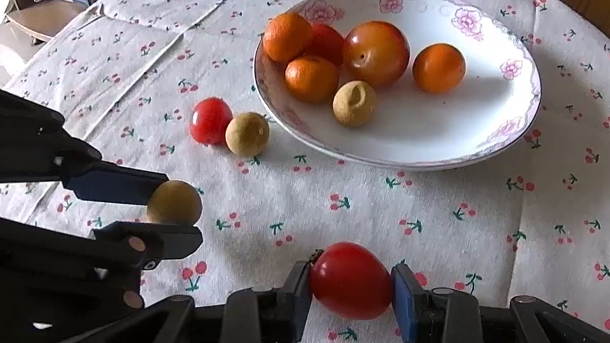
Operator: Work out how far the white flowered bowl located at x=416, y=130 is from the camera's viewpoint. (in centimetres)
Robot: about 22.1 centimetres
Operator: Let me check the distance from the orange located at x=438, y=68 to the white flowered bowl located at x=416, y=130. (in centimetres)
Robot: about 4.1 centimetres
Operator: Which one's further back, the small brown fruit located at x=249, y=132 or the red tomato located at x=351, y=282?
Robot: the small brown fruit
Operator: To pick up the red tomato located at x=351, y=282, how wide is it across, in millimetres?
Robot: about 30 millimetres
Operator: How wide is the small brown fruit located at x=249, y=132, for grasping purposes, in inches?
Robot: about 1.0 inches
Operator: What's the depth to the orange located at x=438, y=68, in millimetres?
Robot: about 218 millimetres
